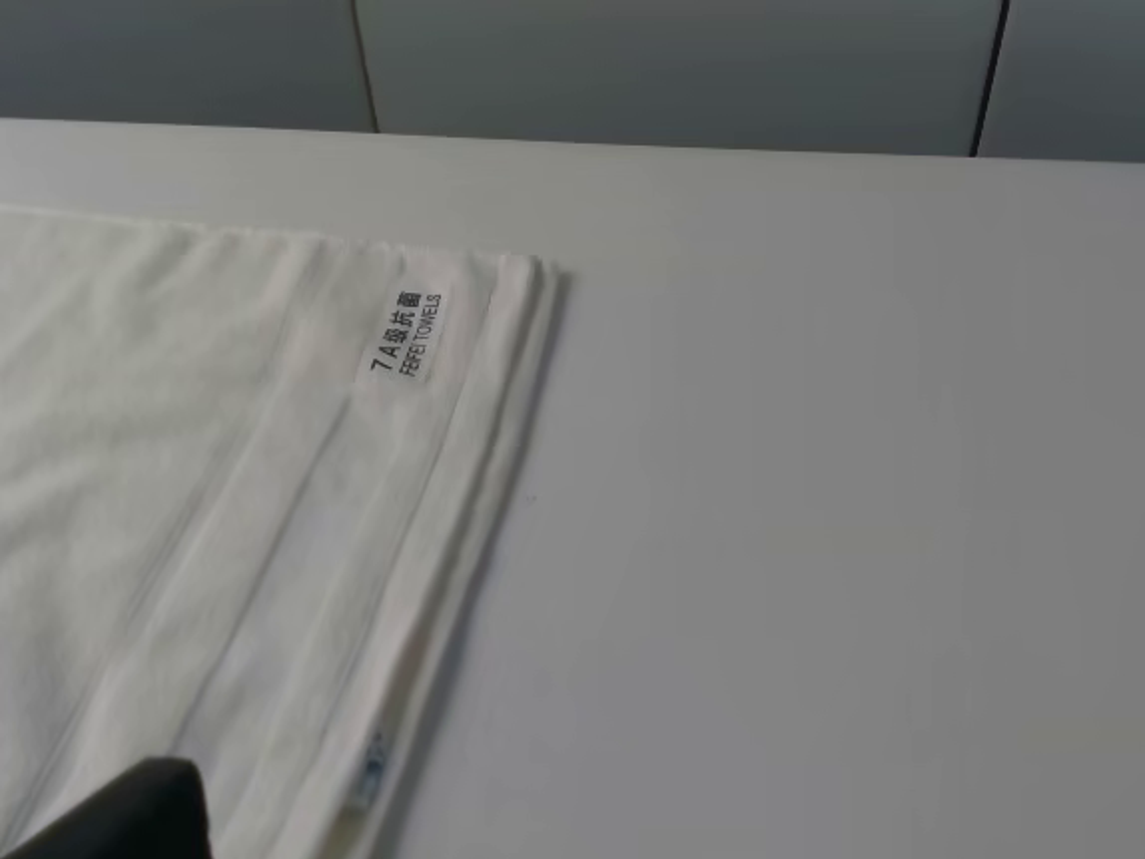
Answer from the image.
width (the small tag at (401,349)) (millimetres) ... 30
Euclidean the towel at (264,427)–the small tag at (401,349) (millimetres) ... 72
